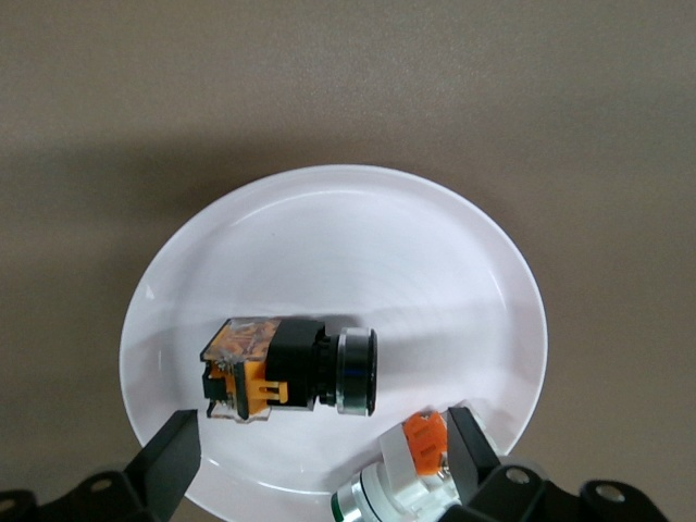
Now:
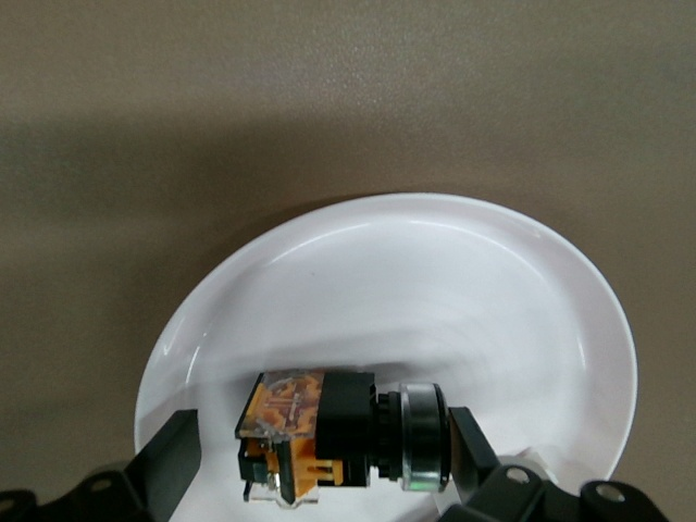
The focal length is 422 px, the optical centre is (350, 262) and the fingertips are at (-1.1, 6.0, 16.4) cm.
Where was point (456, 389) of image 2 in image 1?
[396, 342]
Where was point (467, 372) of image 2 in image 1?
[406, 327]
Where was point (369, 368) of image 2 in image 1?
[320, 318]
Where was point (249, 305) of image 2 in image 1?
[218, 259]
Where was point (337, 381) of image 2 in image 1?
[290, 325]
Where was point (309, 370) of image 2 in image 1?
[269, 318]
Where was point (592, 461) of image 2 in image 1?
[515, 411]
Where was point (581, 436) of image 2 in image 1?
[507, 390]
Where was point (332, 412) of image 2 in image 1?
[281, 344]
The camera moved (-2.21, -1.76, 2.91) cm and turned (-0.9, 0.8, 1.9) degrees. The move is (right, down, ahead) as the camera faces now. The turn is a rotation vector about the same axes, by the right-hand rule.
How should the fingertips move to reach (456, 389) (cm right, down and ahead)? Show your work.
Match in image 1: (396, 342)
Lens distortion: small
With the camera's turn undone = (396, 342) rotated by (0.9, -0.8, -1.9) degrees = (392, 334)
Shift in x = 392 - 456 = -64 px
Pixels from centre = 392 - 350 = 42 px
Depth = (focal length * move right - pixels from centre * move ahead) / shift = (422 * (-2.21) - 42 * 2.91) / (-64) = (-932.62 - 122.22) / (-64) = -1054.84 / (-64) = 16.5 cm
Right of the camera = (x - centre x) * depth / focal length = (456 - 350) * 16.5 / 422 = 4.1 cm
Down from the camera = (y - centre y) * depth / focal length = (389 - 262) * 16.5 / 422 = 5.0 cm
Offset = (right, down, depth) - fingertips = (4.1, 5.0, 16.5) - (-1.1, 6.0, 16.4) = (5.2, -1.0, 0.1) cm
Between the fingers? no
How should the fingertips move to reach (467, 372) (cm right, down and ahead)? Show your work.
Match in image 1: (406, 327)
Lens distortion: small
With the camera's turn undone = (406, 327) rotated by (0.9, -0.8, -1.9) degrees = (402, 318)
Shift in x = 402 - 467 = -65 px
Pixels from centre = 402 - 350 = 52 px
Depth = (focal length * move right - pixels from centre * move ahead) / shift = (422 * (-2.21) - 52 * 2.91) / (-65) = (-932.62 - 151.32) / (-65) = -1083.94 / (-65) = 16.7 cm
Right of the camera = (x - centre x) * depth / focal length = (467 - 350) * 16.7 / 422 = 4.6 cm
Down from the camera = (y - centre y) * depth / focal length = (372 - 262) * 16.7 / 422 = 4.4 cm
Offset = (right, down, depth) - fingertips = (4.6, 4.4, 16.7) - (-1.1, 6.0, 16.4) = (5.7, -1.6, 0.3) cm
Between the fingers? no
